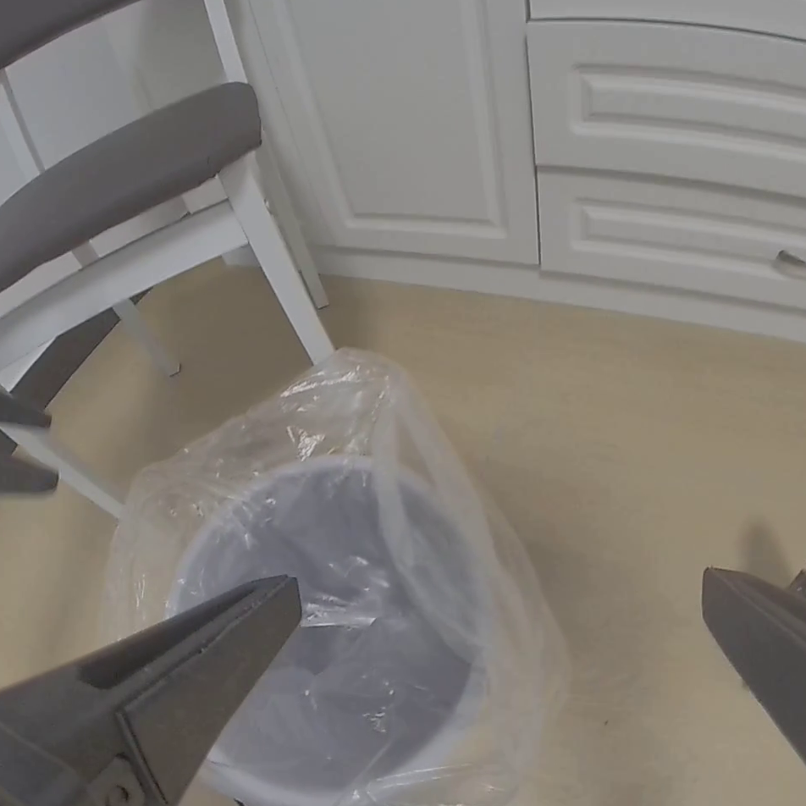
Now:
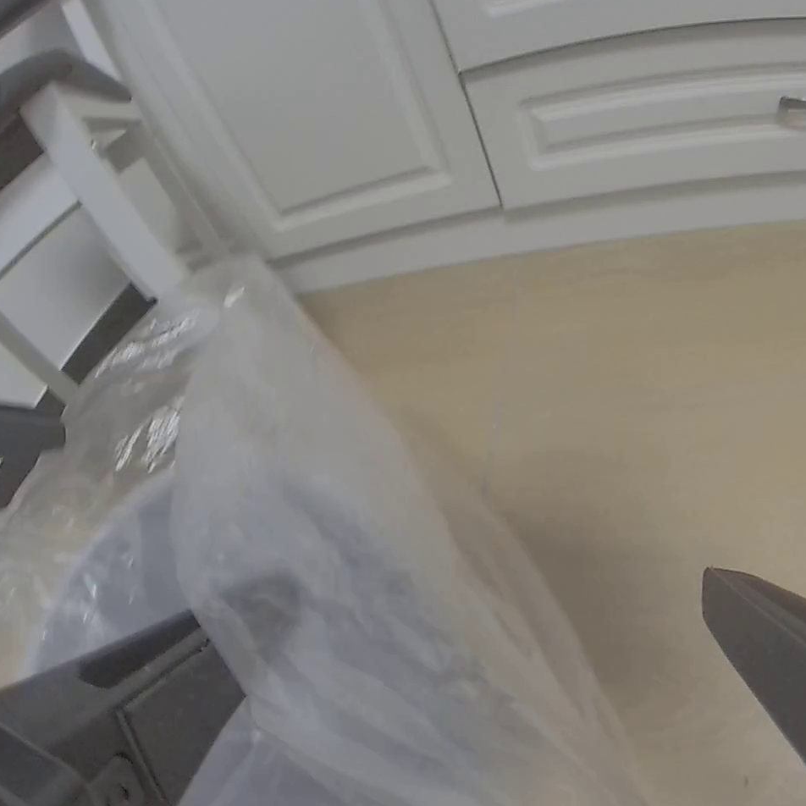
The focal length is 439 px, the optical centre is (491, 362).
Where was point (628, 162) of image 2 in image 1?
[647, 265]
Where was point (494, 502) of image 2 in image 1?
[483, 500]
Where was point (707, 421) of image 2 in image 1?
[645, 481]
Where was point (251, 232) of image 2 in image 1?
[323, 221]
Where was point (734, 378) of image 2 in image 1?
[674, 455]
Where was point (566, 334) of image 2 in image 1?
[563, 386]
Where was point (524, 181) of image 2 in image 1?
[562, 254]
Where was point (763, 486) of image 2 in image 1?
[669, 537]
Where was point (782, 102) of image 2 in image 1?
[781, 255]
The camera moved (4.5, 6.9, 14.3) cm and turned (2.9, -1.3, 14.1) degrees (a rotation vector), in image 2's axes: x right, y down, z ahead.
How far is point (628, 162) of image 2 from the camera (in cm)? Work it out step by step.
Same point in image 1: (647, 265)
Lens distortion: too large to triangulate
Estimated depth ≈ 48.2 cm
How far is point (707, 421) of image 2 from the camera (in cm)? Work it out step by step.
Same point in image 1: (645, 481)
Lens distortion: too large to triangulate
Estimated depth ≈ 36.9 cm
